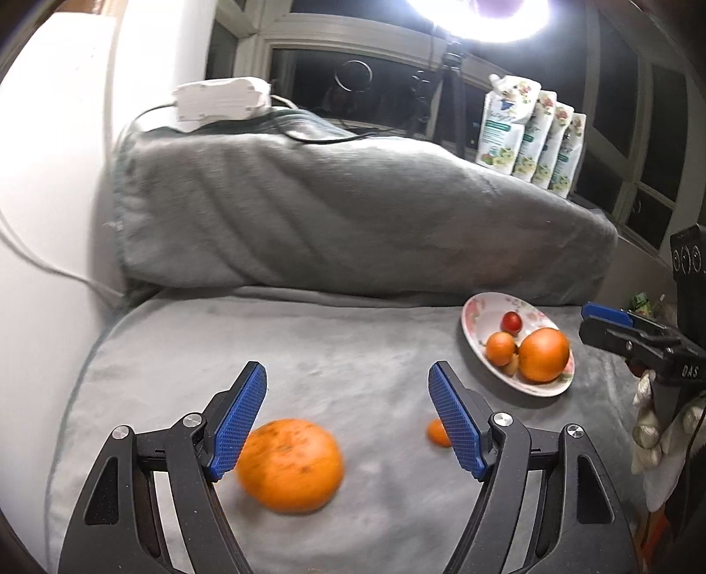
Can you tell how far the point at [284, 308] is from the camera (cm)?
About 31.9 centimetres

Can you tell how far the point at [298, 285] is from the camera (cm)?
About 33.2 centimetres

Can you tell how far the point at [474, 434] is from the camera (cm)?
About 6.8 centimetres

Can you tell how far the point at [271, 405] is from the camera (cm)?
About 21.8 centimetres

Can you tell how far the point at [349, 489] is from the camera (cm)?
About 16.7 centimetres

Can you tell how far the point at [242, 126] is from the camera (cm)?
About 24.3 centimetres

